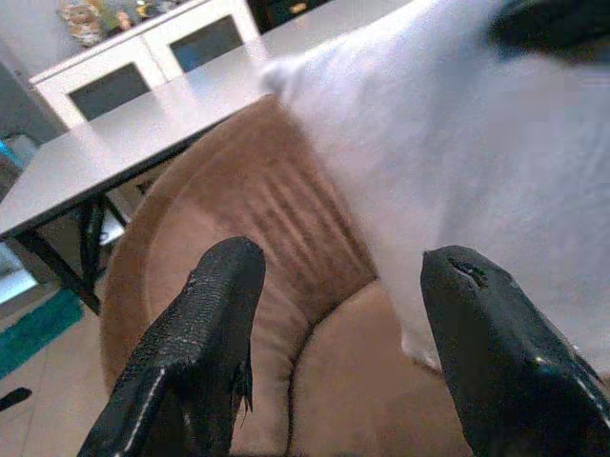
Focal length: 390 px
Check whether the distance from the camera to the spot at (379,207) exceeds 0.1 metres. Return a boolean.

true

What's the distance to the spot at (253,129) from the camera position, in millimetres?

686 millimetres

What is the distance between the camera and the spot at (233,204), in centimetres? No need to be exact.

65 centimetres

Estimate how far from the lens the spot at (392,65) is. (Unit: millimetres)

245 millimetres

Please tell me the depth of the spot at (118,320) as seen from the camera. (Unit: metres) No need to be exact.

0.52 metres

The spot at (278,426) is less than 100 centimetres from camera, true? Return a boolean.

true

